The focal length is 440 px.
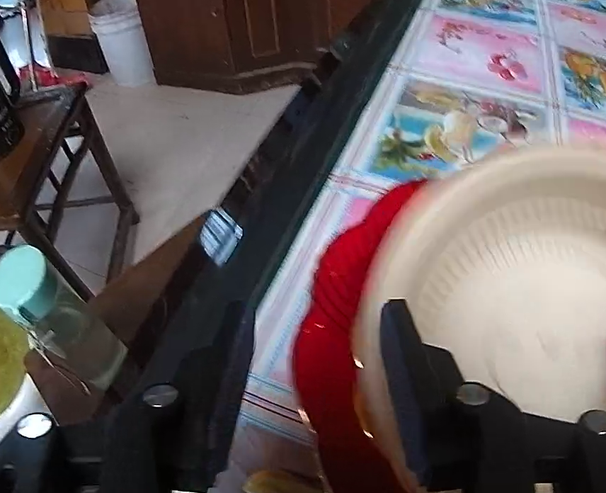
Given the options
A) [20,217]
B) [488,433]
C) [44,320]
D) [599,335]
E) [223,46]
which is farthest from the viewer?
[223,46]

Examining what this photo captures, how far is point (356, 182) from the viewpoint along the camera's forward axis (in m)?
0.276

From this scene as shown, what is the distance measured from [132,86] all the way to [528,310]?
1.934 meters

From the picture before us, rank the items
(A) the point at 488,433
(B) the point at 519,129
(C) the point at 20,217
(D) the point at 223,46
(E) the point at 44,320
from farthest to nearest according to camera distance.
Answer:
(D) the point at 223,46 → (C) the point at 20,217 → (E) the point at 44,320 → (B) the point at 519,129 → (A) the point at 488,433

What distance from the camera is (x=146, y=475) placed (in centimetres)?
6.0

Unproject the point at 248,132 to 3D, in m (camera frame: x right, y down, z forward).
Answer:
(-0.189, -0.393, 1.469)

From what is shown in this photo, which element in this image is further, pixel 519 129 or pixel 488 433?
pixel 519 129

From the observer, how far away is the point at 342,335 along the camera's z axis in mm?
165

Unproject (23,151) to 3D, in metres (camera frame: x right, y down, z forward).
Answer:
(-0.579, -0.179, 0.753)

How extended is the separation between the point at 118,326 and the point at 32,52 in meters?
1.960

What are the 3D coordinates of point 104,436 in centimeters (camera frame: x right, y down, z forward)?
(-3.8, 3.8, 7.3)

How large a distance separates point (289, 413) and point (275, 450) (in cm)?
1.9

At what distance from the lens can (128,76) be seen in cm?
170.5

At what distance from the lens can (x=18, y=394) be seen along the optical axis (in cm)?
56.1

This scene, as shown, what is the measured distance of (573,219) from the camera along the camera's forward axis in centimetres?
15.2

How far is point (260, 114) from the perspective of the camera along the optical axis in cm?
152.8

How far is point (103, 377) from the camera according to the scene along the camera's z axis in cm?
43.7

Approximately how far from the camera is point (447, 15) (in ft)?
1.389

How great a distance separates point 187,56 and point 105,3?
1.819 ft

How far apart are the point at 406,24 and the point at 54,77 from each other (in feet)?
6.651

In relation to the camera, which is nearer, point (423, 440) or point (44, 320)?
point (423, 440)

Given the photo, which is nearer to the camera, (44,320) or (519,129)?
(519,129)

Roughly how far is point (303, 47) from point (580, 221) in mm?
1569
